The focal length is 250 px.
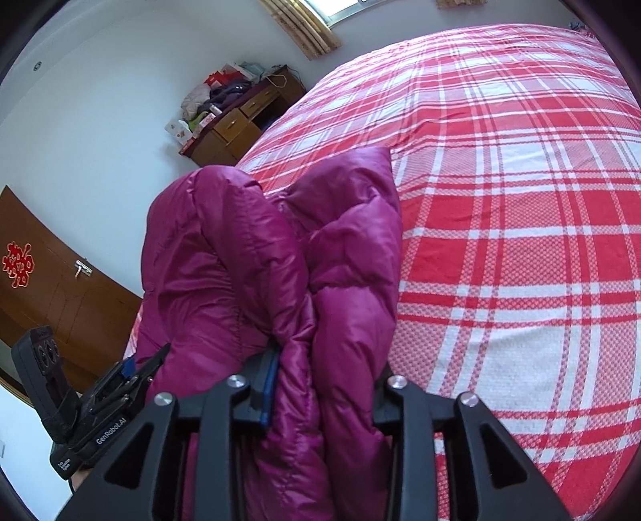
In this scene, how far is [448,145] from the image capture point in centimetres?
17.6

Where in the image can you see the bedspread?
(521, 200)

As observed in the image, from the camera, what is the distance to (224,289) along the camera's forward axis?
13.7cm

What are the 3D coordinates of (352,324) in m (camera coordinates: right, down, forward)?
(0.014, 0.018, 0.084)

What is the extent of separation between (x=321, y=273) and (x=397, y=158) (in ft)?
0.56

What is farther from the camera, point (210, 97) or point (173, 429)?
point (210, 97)

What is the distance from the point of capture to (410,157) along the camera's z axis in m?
0.20

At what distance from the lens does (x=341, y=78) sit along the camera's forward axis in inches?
24.03

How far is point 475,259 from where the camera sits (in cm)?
12.5

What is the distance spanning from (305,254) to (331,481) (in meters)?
0.10

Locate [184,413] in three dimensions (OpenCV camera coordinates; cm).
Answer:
(-4.2, 4.6, 6.2)

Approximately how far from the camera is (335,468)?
69 mm

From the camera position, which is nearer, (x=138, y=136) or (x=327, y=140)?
(x=327, y=140)

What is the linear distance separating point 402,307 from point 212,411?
0.12 meters

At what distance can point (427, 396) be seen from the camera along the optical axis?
71 millimetres

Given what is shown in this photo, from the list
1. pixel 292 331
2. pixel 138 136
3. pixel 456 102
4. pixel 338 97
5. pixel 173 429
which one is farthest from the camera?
pixel 138 136

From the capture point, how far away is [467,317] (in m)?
0.11

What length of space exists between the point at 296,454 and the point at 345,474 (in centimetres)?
2.0
